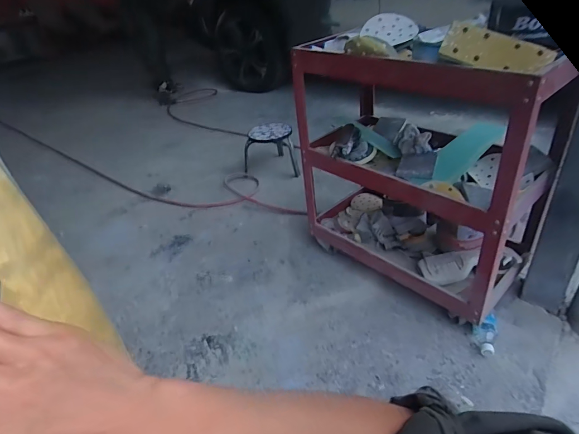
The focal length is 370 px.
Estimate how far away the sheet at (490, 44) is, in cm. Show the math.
Opposite edges: (444, 36), (544, 68)
Real span ≈ 20.4 cm
Apparent span = √((544 − 444)² + (68 − 36)²) = 105 px
Depth = focal length × real span ÷ apparent span = 370 × 20.4 ÷ 105 = 71.9 cm
